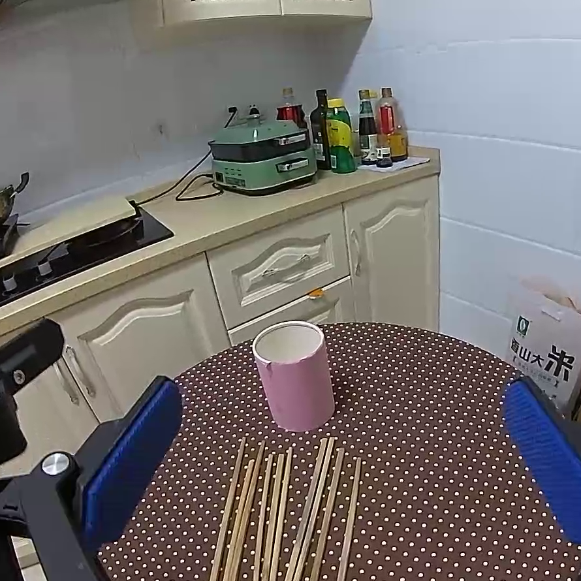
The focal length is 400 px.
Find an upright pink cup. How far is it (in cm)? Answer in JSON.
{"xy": [295, 378], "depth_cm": 40.5}
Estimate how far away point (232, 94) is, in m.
1.31
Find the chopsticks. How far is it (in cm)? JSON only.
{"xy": [277, 546], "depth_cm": 30.3}
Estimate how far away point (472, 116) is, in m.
1.08
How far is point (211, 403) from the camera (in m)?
0.49
